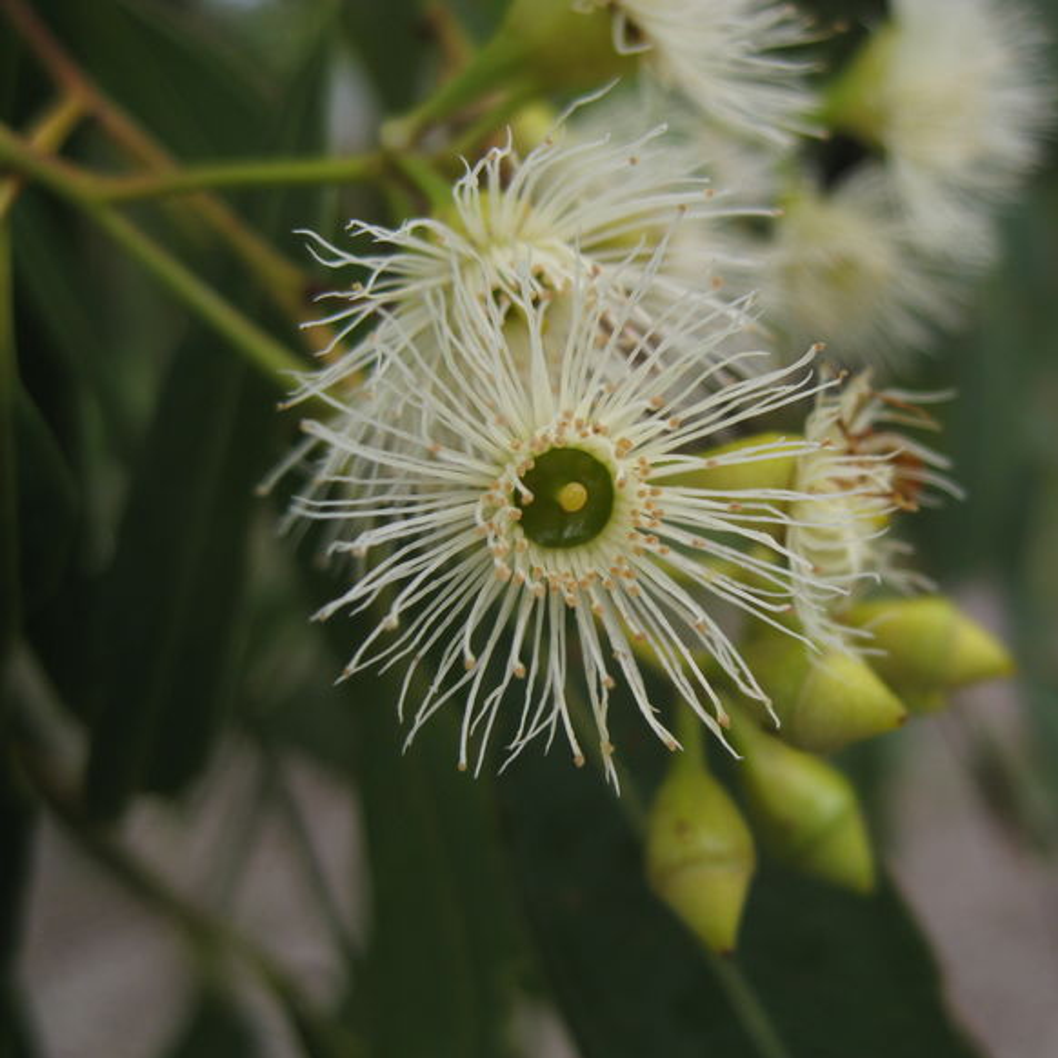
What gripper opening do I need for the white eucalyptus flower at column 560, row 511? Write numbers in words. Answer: One inch.
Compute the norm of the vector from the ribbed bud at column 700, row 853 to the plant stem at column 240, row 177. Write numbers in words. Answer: Two inches.
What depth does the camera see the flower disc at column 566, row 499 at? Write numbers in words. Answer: Five inches.
